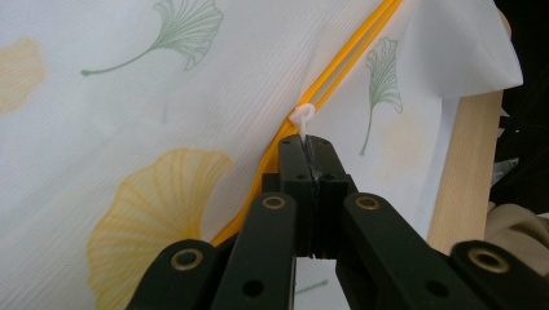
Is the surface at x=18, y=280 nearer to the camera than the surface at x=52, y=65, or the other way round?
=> the surface at x=18, y=280
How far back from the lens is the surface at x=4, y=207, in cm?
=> 9.2 centimetres
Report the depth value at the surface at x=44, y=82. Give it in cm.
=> 10.6 centimetres
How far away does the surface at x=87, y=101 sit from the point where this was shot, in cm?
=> 11.0 centimetres
